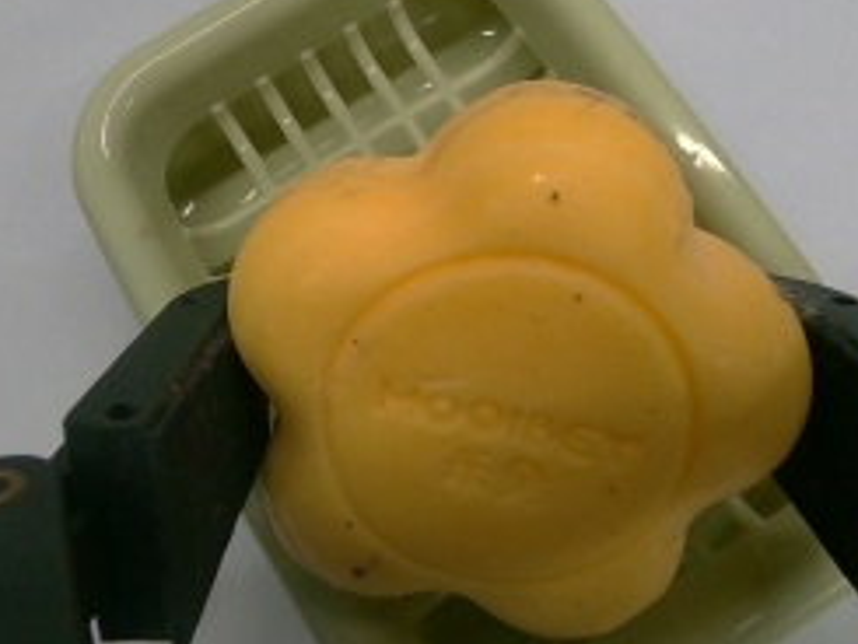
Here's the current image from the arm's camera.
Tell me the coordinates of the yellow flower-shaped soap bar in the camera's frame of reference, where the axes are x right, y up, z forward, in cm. (0.9, -0.6, 6.9)
